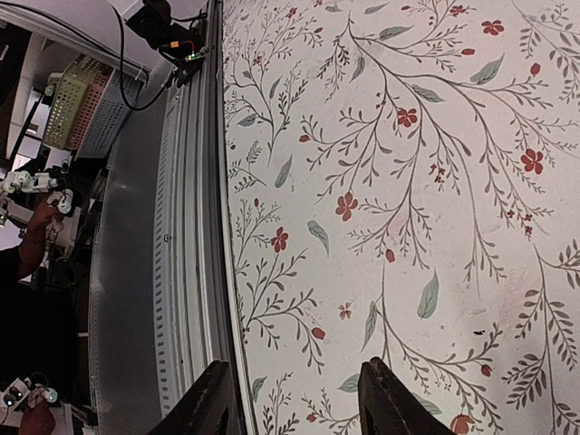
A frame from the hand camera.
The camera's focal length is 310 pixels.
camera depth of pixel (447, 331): 14 centimeters
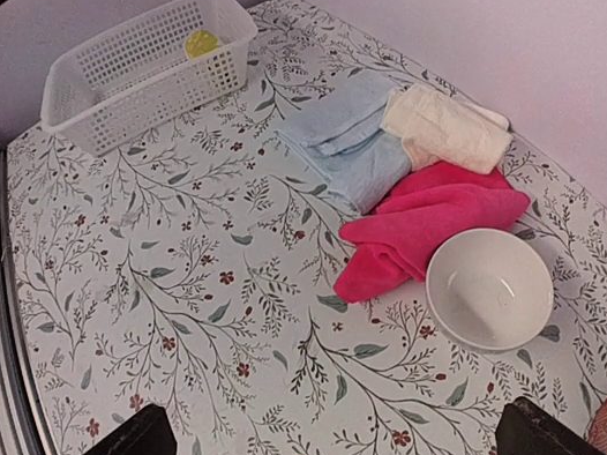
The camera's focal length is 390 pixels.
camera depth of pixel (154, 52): 67 centimeters
